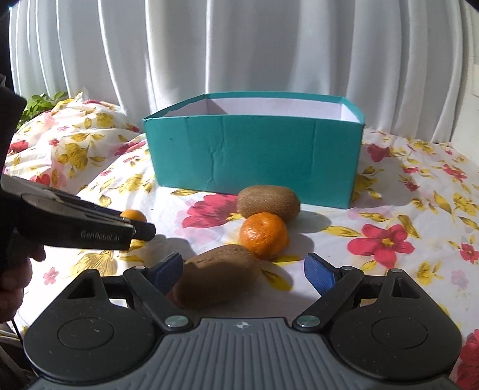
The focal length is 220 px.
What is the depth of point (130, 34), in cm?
42.2
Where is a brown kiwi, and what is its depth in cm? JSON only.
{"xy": [275, 199], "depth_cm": 21.5}
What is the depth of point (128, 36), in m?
0.423
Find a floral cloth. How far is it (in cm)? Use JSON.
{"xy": [411, 217], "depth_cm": 23.1}
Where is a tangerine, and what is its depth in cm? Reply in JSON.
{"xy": [263, 233], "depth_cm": 19.3}
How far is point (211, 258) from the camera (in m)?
0.167
